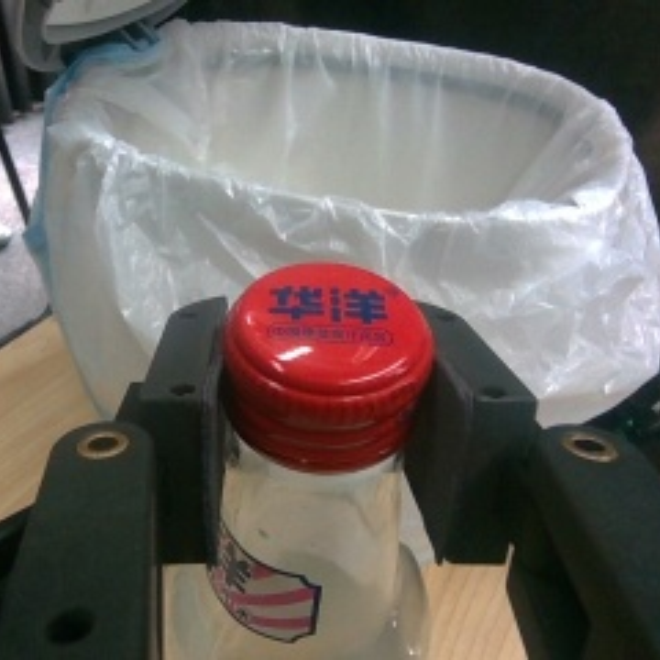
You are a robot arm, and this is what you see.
Is a gripper opening of 1 cm wide enough to fit around the red cap at x=325, y=334? Write 1 for yes and 0 for no.
0
Which way in the image, up or down, should the robot move the bottle to put it at the red cap at x=325, y=334?
Up.
